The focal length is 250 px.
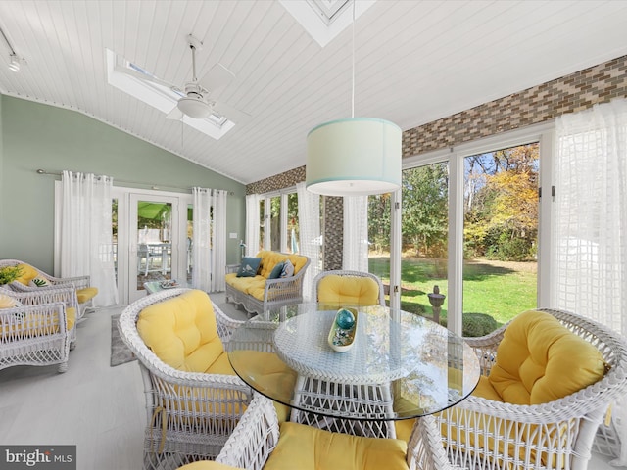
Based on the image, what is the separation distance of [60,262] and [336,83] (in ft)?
16.1

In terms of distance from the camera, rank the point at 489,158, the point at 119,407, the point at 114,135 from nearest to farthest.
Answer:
the point at 119,407 → the point at 489,158 → the point at 114,135

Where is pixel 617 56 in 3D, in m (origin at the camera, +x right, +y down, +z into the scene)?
(1.88, -1.10, 1.54)

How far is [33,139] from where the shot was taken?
380 centimetres

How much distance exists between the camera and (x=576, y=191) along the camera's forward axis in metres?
1.67

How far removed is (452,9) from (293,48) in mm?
1124

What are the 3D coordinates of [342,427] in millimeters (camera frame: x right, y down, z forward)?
(172, 1149, 1490)

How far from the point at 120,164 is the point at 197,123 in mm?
1852

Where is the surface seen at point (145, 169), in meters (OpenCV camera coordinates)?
(-3.18, -1.23, 4.73)

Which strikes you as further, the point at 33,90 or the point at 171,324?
the point at 33,90

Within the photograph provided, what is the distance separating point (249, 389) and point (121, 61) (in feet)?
12.5

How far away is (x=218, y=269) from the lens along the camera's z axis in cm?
545

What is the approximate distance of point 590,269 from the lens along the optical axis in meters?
1.61

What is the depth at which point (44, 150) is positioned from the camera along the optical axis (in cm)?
389

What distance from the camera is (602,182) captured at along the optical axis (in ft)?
5.13

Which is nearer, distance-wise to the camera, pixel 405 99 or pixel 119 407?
pixel 119 407

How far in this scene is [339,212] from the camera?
363 cm

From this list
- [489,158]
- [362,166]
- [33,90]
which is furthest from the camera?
[33,90]

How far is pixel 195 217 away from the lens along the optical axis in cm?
519

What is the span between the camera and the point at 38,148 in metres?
3.85

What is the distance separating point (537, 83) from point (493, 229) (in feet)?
3.73

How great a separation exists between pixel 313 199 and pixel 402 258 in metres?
1.77

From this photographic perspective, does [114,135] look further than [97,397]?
Yes
